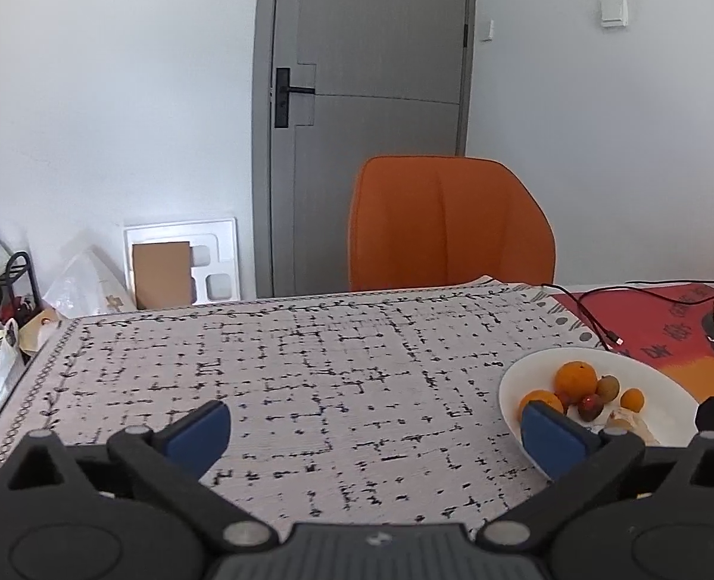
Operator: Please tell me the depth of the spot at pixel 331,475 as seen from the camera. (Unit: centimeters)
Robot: 30.8 cm
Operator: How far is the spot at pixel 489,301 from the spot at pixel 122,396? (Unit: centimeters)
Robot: 46.8 cm
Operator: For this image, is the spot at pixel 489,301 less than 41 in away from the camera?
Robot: Yes
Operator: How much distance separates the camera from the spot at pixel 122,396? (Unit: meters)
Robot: 0.372 m
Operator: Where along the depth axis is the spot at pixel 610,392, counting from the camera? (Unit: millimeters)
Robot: 363 mm
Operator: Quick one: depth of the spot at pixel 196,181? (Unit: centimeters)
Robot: 160.5 cm
